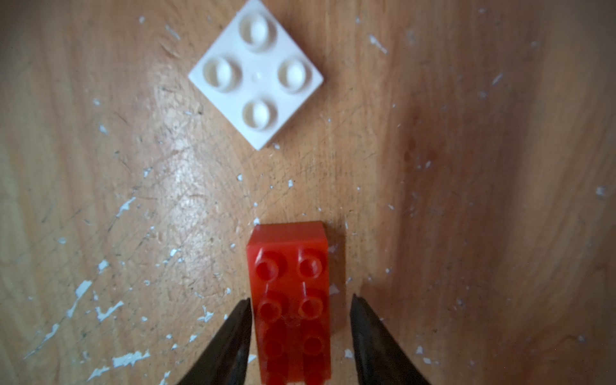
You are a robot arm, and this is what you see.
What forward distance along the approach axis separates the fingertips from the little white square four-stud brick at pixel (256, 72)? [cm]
1.6 cm
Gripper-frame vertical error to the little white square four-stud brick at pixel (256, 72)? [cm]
Up 8.8 cm
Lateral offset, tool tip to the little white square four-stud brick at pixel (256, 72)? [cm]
Left 1.6 cm
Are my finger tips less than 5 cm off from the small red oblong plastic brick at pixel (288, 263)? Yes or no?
Yes
